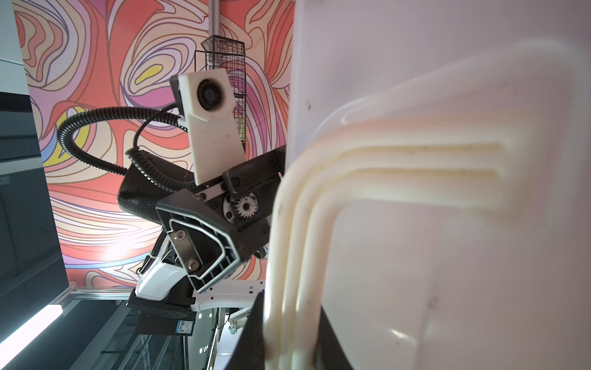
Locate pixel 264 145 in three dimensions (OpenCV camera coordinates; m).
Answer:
(-0.071, -0.131, 0.750)

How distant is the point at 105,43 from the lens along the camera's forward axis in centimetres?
64.0

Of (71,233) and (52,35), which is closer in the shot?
(52,35)

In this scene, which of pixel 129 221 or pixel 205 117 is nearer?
pixel 205 117

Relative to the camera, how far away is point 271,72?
69.9cm

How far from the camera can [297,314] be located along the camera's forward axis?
0.06m

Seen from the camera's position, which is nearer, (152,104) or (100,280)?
(152,104)

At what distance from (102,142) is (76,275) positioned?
0.51 m

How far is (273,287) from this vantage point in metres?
0.06

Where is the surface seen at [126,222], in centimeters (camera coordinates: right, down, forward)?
(-57.9, 13.0, 76.2)

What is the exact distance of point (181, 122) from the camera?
6.88 inches

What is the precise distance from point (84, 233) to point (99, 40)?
618mm

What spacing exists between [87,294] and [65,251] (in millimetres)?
182

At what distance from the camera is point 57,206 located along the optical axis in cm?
73.4

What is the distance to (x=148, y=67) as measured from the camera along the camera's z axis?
2.171 ft

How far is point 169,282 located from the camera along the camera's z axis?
1.122 ft

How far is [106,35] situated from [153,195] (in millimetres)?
739
